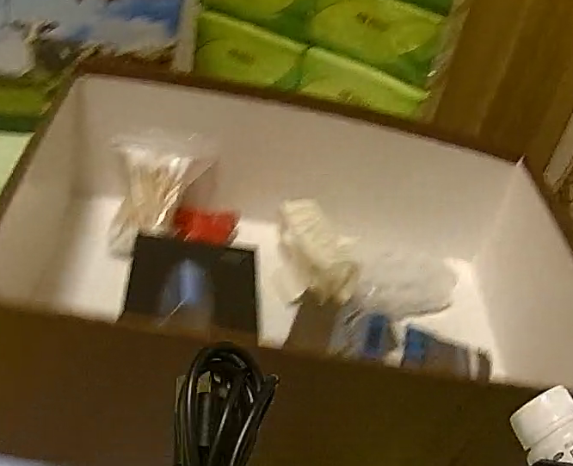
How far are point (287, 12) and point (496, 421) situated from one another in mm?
472

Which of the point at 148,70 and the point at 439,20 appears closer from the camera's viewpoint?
the point at 148,70

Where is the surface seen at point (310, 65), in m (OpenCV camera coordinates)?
(0.026, -0.172, 0.645)

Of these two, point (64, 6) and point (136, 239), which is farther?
point (64, 6)

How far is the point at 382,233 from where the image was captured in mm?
519

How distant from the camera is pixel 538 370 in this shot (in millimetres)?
409

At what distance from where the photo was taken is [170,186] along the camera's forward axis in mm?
449

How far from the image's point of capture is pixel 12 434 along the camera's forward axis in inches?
11.08

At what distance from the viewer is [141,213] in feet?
1.44

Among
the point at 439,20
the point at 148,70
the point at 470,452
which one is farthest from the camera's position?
the point at 439,20

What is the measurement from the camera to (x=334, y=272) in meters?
0.41

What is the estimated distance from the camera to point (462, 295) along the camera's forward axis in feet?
1.66

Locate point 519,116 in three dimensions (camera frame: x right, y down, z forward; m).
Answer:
(0.362, -0.188, 0.948)

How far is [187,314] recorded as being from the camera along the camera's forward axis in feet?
1.15

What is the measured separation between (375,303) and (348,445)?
0.16m

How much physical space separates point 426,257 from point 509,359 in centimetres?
10.1

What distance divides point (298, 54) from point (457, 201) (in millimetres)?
244
